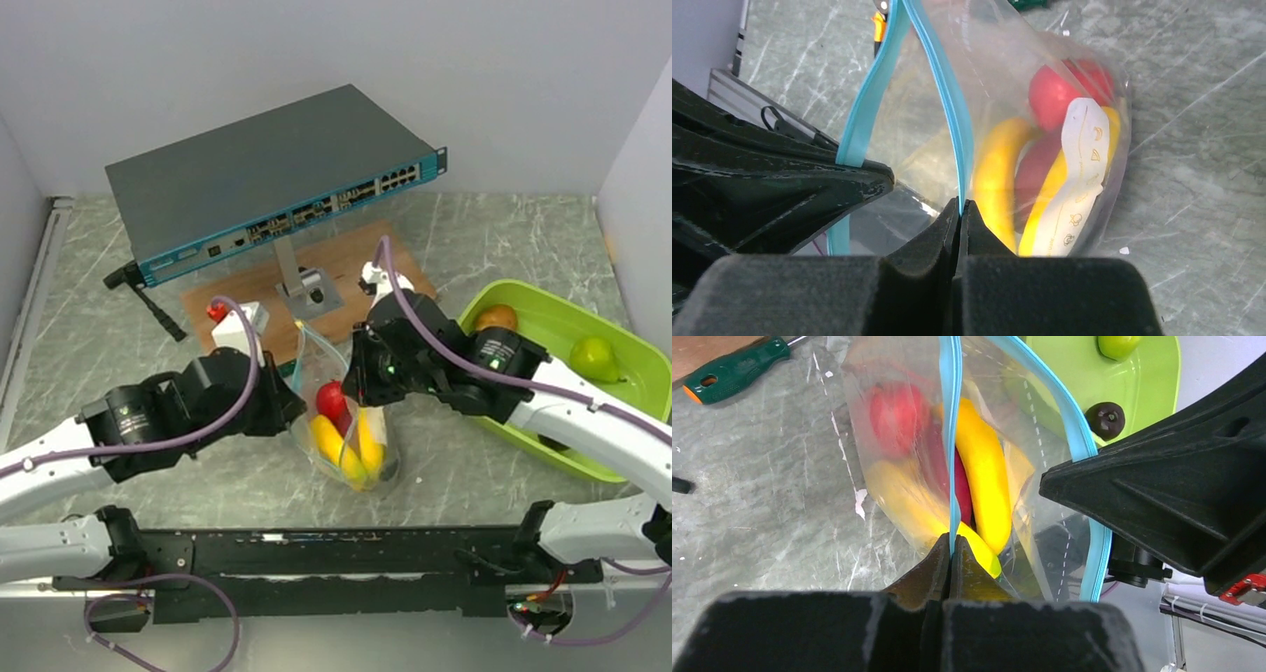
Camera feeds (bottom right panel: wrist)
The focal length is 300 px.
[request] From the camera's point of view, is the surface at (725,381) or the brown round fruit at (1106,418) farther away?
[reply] Of the brown round fruit at (1106,418) and the surface at (725,381), the one with the larger depth is the brown round fruit at (1106,418).
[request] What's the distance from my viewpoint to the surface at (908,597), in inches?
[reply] The distance from the camera to the surface at (908,597) is 2.9 inches.
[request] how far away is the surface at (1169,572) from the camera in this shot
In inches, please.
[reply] The surface at (1169,572) sits 15.1 inches from the camera.
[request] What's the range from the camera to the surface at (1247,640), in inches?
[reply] The surface at (1247,640) has a depth from the camera of 22.7 inches.
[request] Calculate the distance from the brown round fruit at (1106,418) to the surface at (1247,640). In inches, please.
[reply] In the real scene, the brown round fruit at (1106,418) and the surface at (1247,640) are separated by 20.5 inches, point to point.
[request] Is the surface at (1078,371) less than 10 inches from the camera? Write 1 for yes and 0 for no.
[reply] 0
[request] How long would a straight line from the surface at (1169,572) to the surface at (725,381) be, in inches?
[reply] The distance of the surface at (1169,572) from the surface at (725,381) is about 20.1 inches.
